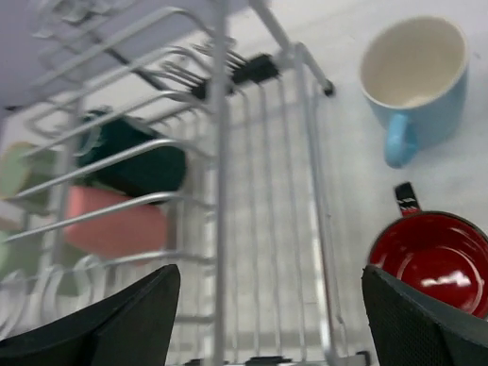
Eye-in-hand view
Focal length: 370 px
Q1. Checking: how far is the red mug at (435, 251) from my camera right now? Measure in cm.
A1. 29.7 cm

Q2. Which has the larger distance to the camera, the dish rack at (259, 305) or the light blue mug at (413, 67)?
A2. the dish rack

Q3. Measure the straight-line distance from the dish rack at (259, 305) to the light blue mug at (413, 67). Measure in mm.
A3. 275 mm

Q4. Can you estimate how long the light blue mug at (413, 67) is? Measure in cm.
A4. 10.7 cm

